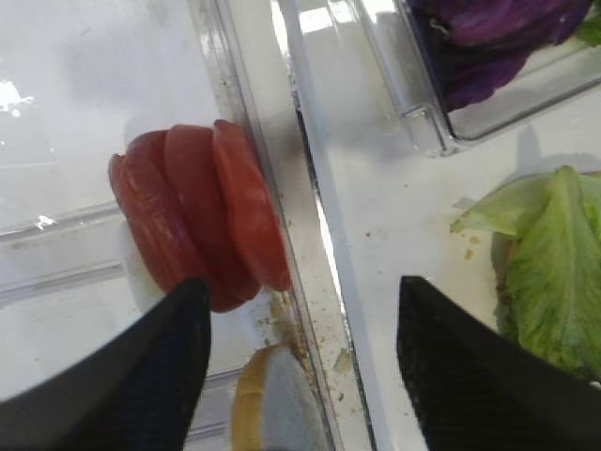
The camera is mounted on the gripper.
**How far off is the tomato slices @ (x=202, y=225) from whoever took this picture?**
16.5 centimetres.

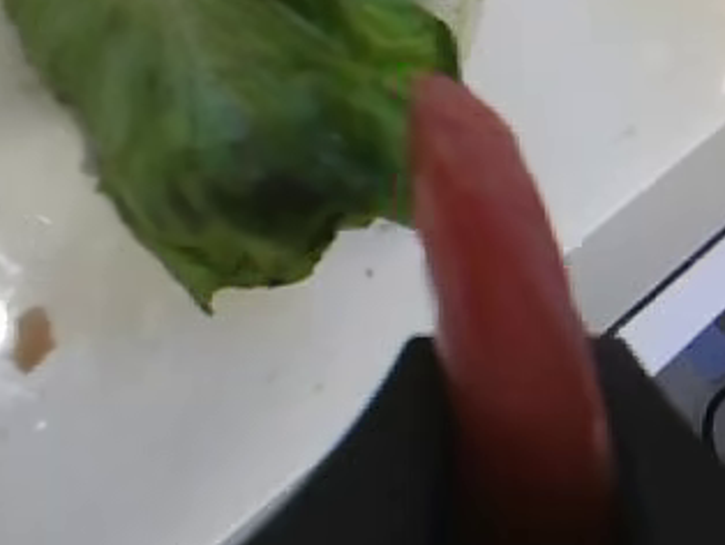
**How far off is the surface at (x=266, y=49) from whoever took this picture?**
19.4 centimetres.

